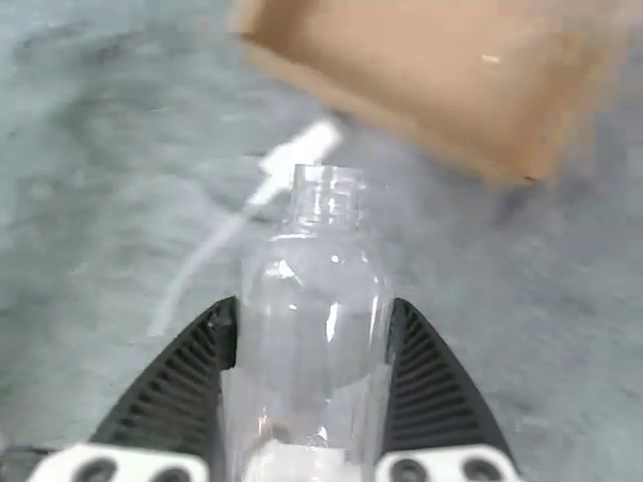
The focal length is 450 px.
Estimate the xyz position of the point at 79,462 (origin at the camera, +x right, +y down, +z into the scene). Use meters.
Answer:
(-0.040, 0.036, 0.073)

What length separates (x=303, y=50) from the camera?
25.3cm

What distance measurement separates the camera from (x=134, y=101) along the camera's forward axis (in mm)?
245

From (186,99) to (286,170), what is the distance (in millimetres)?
65

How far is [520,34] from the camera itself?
0.803ft

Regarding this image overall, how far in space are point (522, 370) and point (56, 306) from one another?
0.272 meters

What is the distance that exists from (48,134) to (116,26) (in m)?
0.068

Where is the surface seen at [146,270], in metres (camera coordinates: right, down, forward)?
(-0.104, 0.016, 0.258)

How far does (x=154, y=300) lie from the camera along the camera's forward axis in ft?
0.854

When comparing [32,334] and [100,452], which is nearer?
[100,452]

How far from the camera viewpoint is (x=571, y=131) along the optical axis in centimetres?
24.5

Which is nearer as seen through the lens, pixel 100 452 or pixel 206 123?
pixel 100 452

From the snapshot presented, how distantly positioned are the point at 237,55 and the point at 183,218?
93 millimetres

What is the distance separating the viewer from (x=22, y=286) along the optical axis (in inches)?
10.26

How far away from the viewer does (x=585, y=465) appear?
0.896ft

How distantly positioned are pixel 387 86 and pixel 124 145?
14.8 centimetres

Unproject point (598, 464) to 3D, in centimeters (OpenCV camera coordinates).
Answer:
(16.2, 13.5, 27.3)

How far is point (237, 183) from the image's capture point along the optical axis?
251mm

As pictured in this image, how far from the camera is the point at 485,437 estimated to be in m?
0.084

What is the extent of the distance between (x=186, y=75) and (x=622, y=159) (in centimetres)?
23.9

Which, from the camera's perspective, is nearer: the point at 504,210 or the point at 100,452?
the point at 100,452
